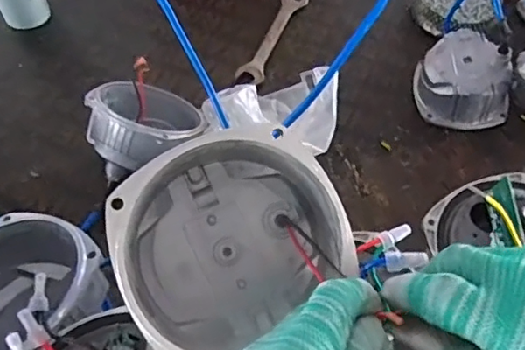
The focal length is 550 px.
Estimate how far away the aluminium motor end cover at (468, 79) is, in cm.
78.1
